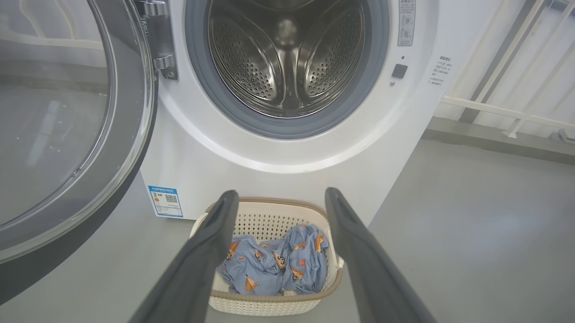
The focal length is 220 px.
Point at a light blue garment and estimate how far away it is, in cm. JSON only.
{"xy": [306, 270], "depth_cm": 45.1}
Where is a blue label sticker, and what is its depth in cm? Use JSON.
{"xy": [164, 195], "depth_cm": 53.6}
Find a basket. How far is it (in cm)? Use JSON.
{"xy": [268, 216], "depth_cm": 55.8}
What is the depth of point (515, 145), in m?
1.166
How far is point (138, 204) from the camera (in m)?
0.631
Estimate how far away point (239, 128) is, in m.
0.449
